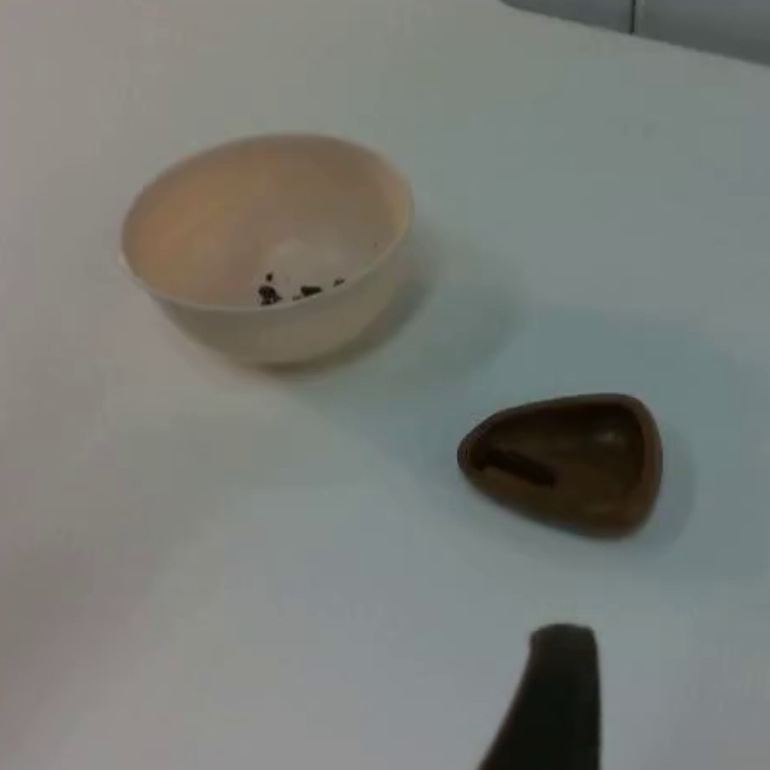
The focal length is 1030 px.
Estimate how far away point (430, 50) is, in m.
0.768
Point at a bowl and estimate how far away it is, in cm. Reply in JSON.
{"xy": [271, 243], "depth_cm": 59.4}
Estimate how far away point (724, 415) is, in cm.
51.9
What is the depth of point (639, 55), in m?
0.758
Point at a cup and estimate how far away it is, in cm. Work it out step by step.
Position in the image: (566, 463)
Edge pixels: (459, 466), (662, 466)
Apparent size = 662 - 459 = 203 px
True size: about 9.4 cm
Depth = focal length * true size / apparent size = 1030 * 9.4 / 203 = 47.7 cm
